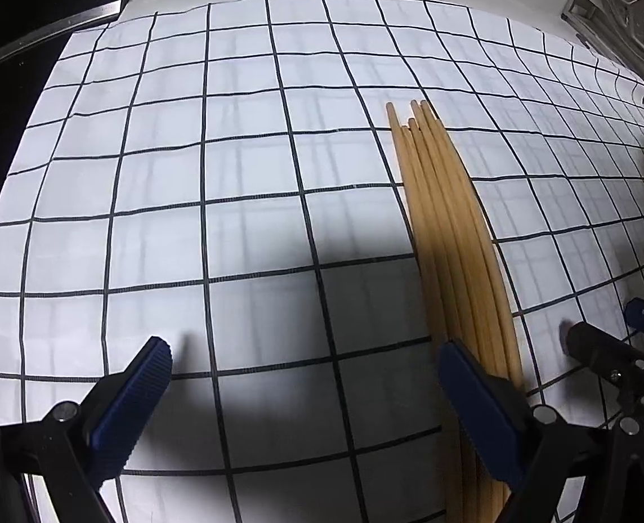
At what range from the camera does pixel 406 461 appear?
117mm

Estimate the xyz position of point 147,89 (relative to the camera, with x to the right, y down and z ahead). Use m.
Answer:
(-0.110, -0.109, 0.178)

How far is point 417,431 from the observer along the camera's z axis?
123 millimetres

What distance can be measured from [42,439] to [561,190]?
0.273 meters

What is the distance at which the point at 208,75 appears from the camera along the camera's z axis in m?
0.188

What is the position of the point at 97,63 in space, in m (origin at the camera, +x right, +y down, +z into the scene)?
(-0.164, -0.144, 0.182)

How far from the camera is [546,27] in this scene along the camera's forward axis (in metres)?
0.329

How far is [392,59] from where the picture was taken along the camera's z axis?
0.215 m

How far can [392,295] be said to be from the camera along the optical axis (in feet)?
0.474

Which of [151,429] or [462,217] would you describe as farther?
[462,217]

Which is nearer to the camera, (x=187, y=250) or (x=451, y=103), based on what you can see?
(x=187, y=250)

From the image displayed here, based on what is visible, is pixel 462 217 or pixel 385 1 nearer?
pixel 462 217

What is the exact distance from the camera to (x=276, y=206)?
0.511 feet

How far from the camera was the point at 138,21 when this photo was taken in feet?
0.656

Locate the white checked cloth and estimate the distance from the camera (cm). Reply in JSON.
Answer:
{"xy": [217, 183], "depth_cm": 15.7}

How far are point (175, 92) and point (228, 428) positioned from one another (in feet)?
0.614

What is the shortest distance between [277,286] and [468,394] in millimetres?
85

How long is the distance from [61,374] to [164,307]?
59 millimetres
